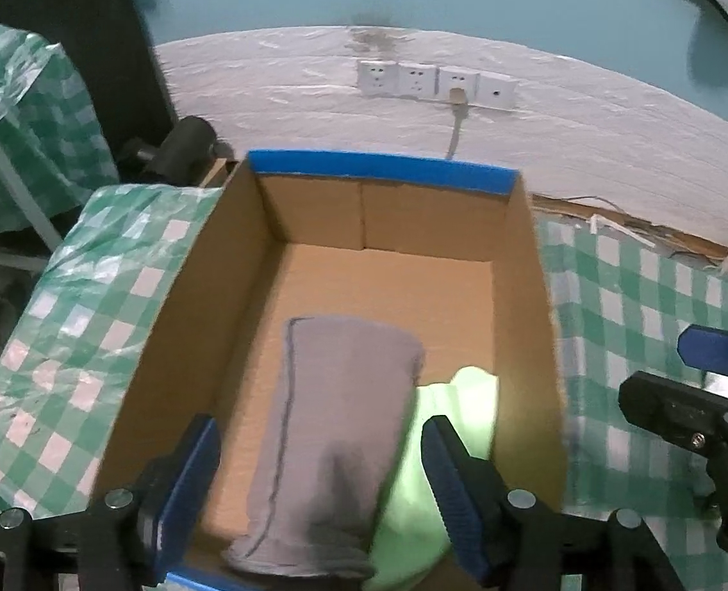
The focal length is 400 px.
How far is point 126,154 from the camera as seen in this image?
74.2cm

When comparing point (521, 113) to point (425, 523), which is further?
point (521, 113)

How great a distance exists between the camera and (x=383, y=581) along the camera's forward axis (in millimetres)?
200

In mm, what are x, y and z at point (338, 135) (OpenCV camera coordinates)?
(-56, -393, 907)

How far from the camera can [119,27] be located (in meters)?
0.587

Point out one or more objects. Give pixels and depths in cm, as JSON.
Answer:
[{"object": "lime green cloth", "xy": [410, 506], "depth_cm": 22.7}, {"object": "blue-edged cardboard box", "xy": [383, 172], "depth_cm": 30.3}, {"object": "folded grey towel", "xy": [334, 430], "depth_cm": 23.1}]

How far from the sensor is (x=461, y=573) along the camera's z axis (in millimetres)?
213

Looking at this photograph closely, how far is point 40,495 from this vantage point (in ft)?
0.740

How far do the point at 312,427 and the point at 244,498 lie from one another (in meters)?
0.084

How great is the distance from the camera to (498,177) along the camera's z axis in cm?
28.4

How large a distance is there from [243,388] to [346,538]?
0.500 ft

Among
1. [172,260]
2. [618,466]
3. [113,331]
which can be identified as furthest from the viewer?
[172,260]

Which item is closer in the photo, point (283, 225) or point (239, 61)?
point (283, 225)

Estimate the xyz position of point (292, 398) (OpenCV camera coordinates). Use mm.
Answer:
(-50, 72, 266)

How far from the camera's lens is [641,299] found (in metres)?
0.339

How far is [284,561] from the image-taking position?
17.2 centimetres

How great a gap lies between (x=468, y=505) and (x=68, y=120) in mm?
579

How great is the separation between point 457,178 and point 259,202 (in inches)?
6.87
